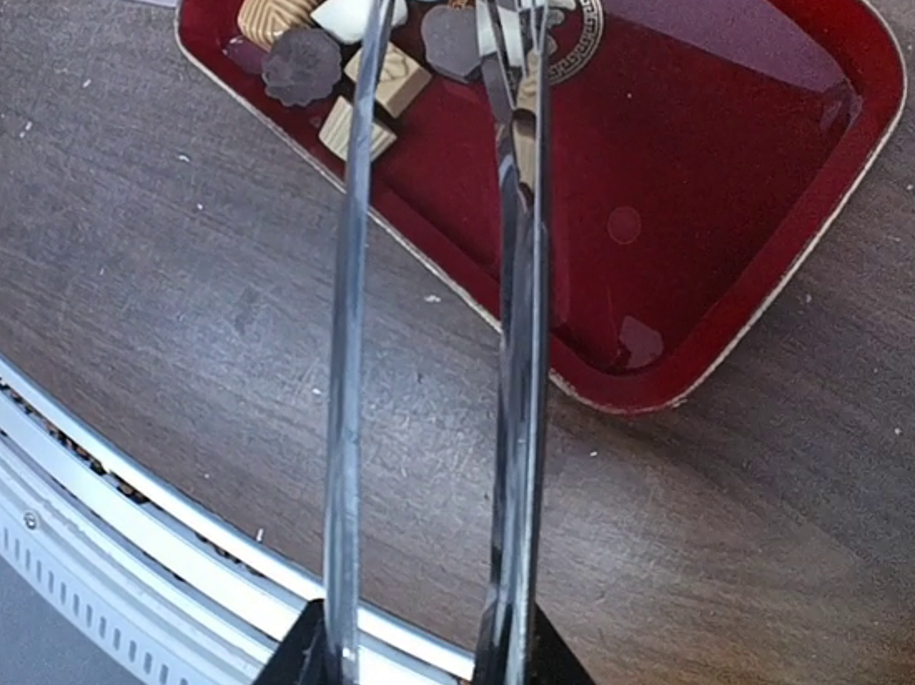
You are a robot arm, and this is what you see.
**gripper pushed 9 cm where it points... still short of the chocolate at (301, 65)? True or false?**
true

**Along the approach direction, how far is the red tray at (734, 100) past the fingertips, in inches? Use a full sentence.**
The approach-axis offset between the TCP and the red tray at (734, 100) is 4 in.

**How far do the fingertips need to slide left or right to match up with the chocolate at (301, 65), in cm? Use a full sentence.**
The side offset from the fingertips to the chocolate at (301, 65) works out to 4 cm left.

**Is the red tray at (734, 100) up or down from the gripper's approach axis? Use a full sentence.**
For pointing at the red tray at (734, 100), the required vertical shift in the end effector's frame is up.

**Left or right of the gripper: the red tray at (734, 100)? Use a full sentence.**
In the photo, the red tray at (734, 100) is found to the right of the gripper.

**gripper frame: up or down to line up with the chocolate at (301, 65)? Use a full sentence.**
In the gripper's frame, the vertical direction toward the chocolate at (301, 65) is up.

